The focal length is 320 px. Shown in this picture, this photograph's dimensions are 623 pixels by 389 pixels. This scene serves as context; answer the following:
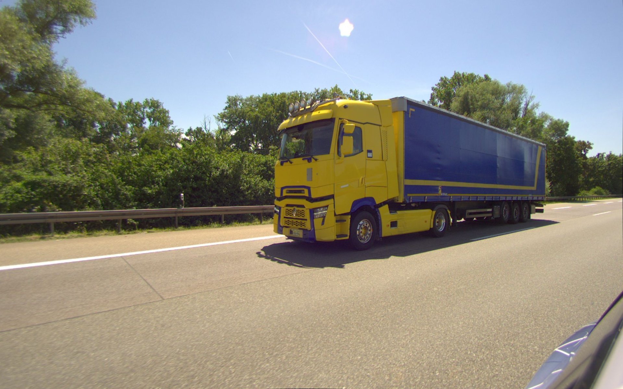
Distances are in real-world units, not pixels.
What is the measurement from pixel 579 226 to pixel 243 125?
57962 mm

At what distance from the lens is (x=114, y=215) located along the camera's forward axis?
11478 mm

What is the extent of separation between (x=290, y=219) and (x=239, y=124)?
195 ft

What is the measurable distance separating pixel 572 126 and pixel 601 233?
163 ft

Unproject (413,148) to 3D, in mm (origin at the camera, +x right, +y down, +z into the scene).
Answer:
(3120, -1207, 9496)

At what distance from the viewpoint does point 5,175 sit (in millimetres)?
11672

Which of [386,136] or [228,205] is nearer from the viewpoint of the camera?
[386,136]

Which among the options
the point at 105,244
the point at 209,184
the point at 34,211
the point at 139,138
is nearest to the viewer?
the point at 105,244

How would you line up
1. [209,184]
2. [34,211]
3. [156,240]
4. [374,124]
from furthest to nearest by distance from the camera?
[209,184]
[34,211]
[156,240]
[374,124]

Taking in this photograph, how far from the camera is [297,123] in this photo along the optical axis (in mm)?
9120

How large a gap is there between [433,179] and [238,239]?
253 inches

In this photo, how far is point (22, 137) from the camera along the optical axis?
18.5 metres

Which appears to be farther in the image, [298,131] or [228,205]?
[228,205]

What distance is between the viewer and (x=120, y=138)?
7597 cm

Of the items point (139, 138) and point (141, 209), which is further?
point (139, 138)

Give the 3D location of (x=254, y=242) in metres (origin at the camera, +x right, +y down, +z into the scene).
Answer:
(-1.53, 1.44, 9.36)

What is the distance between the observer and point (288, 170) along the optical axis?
933 cm

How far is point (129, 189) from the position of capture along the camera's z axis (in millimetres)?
13901

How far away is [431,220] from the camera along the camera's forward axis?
33.5ft

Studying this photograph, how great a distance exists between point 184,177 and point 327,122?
30.0 feet

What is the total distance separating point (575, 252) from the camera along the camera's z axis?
7.83 metres

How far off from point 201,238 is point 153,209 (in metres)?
4.51

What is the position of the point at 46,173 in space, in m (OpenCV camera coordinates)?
(-9.66, -0.60, 11.94)
